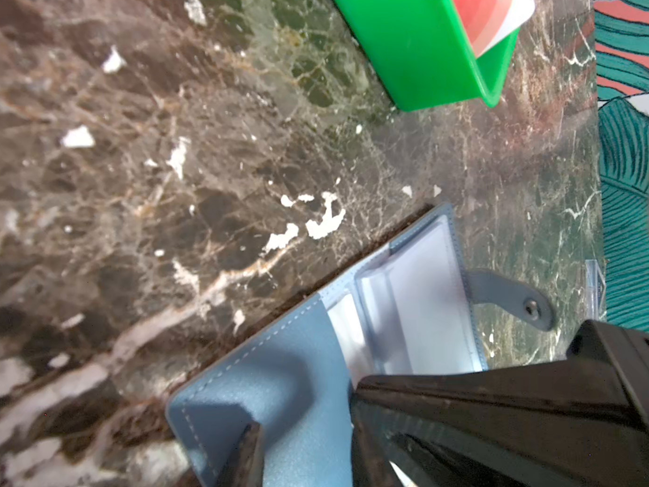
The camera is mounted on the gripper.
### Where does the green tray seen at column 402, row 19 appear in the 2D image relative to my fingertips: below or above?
Above

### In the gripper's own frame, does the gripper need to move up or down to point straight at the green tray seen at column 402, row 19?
Up

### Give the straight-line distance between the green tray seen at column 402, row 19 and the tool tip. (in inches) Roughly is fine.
Approximately 5 inches

